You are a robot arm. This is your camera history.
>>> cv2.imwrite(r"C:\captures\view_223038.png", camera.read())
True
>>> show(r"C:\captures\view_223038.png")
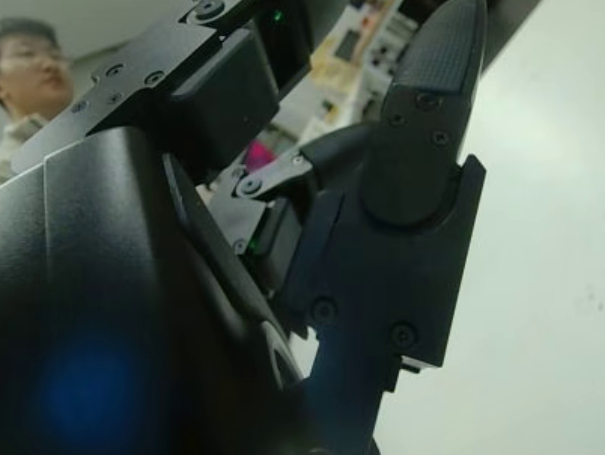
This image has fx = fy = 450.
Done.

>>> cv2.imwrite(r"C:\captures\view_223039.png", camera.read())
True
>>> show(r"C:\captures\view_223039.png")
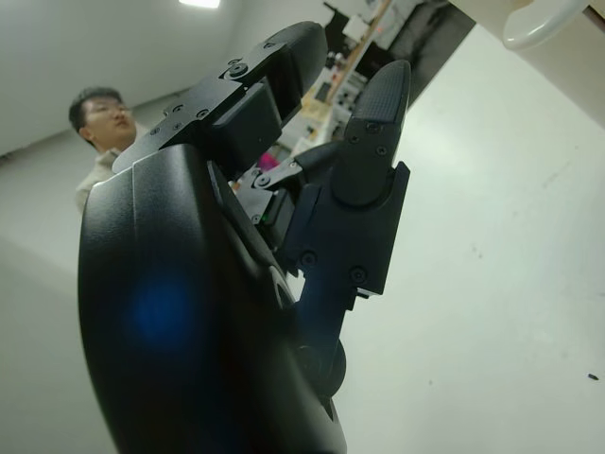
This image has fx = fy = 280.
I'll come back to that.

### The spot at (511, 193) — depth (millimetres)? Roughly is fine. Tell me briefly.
Looks like 201 mm.

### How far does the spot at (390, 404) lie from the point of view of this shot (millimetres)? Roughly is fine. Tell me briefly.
It's 204 mm away.

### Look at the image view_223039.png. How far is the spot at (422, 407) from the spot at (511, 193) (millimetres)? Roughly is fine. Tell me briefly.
That's roughly 160 mm.

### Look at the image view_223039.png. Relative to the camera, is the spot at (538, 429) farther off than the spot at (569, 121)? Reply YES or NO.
NO

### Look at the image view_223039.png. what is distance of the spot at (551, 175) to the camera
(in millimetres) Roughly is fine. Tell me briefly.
Around 177 mm.

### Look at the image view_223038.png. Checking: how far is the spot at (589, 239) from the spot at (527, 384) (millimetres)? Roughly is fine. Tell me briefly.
Around 81 mm, point to point.

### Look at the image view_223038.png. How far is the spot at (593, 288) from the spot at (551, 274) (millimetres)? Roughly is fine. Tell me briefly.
About 34 mm apart.

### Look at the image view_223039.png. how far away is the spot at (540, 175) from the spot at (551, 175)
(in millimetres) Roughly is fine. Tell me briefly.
Close to 8 mm.

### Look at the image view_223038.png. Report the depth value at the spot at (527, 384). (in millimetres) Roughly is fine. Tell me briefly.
It's about 211 mm away.

